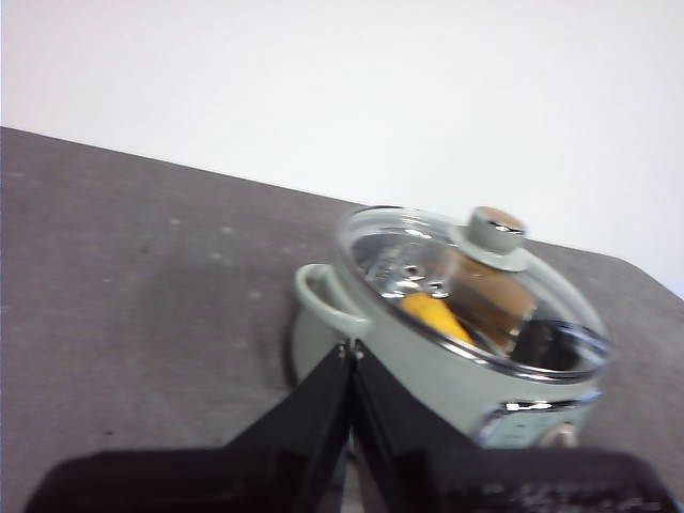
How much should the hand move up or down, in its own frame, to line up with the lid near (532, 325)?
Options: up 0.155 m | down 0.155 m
down 0.155 m

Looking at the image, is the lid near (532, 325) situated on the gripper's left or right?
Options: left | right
right

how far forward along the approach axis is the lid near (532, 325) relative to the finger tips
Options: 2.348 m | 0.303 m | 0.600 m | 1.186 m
0.303 m

